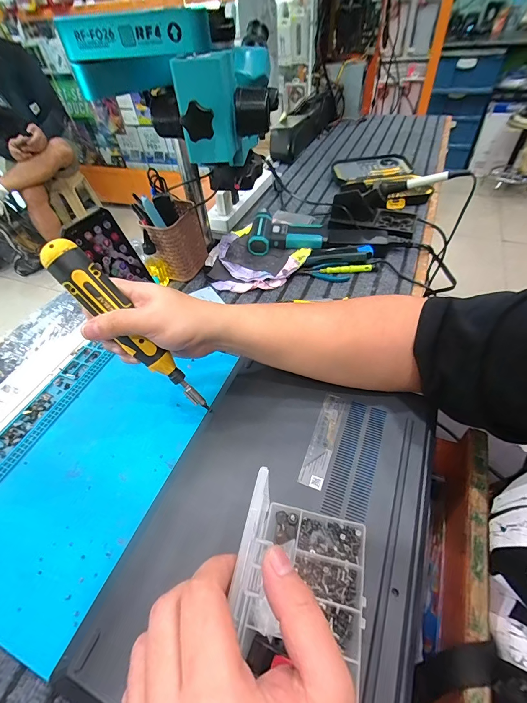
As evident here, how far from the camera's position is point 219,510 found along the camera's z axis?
12.02 inches

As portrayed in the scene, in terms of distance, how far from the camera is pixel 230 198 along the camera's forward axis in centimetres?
69.2

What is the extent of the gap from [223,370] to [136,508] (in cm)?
18.9

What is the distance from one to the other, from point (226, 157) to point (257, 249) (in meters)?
0.191

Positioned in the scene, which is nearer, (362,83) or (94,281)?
(94,281)

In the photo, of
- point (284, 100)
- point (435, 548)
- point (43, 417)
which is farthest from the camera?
point (284, 100)

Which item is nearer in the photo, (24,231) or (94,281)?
(94,281)

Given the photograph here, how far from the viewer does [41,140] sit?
174.5 centimetres

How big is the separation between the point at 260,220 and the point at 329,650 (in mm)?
596

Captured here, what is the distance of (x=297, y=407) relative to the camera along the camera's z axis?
14.61 inches

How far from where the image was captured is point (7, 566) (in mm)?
305

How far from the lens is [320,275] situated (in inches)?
22.26

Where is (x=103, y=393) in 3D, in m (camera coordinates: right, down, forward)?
(-0.215, 0.056, 0.435)

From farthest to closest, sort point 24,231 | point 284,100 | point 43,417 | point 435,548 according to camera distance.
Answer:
1. point 24,231
2. point 284,100
3. point 43,417
4. point 435,548

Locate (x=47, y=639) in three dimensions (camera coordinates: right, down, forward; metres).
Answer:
(-0.180, 0.240, 0.269)

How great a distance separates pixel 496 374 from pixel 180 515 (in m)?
0.306

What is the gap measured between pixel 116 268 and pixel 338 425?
0.385m

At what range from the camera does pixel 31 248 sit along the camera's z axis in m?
2.186

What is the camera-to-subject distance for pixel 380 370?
1.132 feet

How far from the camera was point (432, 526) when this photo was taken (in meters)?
0.400

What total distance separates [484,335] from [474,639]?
0.797 ft

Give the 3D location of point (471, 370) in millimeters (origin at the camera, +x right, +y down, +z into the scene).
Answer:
(186, 17, 289)
